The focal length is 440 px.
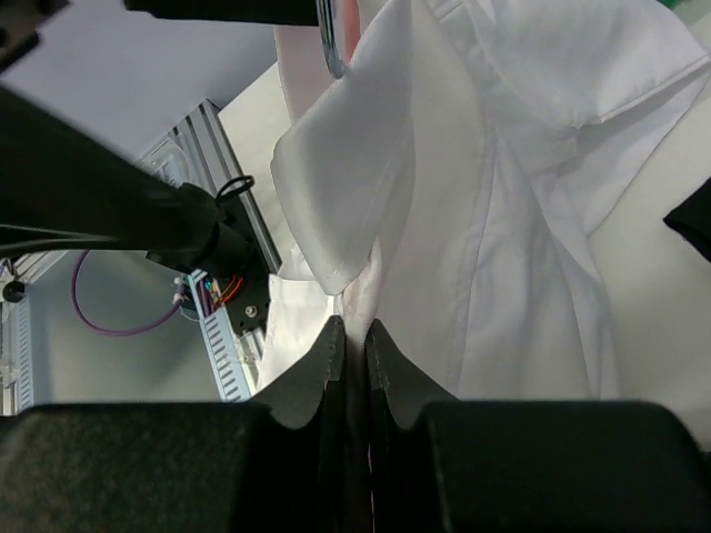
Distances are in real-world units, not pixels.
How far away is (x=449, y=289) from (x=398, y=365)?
10.6 centimetres

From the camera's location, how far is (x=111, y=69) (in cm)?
61.0

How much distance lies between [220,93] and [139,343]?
0.412m

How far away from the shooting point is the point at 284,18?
13.5 centimetres

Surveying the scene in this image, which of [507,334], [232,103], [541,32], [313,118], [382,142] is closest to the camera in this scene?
[313,118]

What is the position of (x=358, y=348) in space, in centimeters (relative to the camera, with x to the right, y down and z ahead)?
(0.0, 2.1, 12.0)

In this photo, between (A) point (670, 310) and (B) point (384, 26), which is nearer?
(B) point (384, 26)

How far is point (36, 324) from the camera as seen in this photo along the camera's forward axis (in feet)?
2.367

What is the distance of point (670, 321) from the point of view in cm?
33.5

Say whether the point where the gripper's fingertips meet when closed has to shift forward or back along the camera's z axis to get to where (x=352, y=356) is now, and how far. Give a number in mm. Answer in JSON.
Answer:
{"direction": "back", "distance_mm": 31}

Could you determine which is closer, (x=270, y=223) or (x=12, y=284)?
(x=270, y=223)

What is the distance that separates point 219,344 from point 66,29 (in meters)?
0.449

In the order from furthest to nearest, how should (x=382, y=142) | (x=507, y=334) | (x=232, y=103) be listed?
(x=232, y=103) > (x=507, y=334) > (x=382, y=142)

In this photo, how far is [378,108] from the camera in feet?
0.426

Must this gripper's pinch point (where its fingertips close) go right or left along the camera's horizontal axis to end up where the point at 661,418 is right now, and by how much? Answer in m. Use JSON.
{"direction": "right", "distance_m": 0.025}

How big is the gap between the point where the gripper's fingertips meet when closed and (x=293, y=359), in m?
0.341

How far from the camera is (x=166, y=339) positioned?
0.574 metres

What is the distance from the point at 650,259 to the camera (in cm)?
35.5

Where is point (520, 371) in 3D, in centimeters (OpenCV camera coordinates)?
(9.0, 5.6, 24.3)

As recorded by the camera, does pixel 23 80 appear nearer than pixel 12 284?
Yes

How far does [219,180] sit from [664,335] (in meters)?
0.556

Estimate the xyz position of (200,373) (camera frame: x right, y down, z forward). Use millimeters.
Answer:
(-195, 125, 530)

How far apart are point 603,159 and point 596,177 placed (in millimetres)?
19

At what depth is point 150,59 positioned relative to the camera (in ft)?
2.042

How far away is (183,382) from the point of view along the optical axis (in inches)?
21.15

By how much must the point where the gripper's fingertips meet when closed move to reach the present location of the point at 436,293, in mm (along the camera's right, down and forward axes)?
(35, -9, 44)

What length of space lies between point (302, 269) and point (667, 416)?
17.84 inches
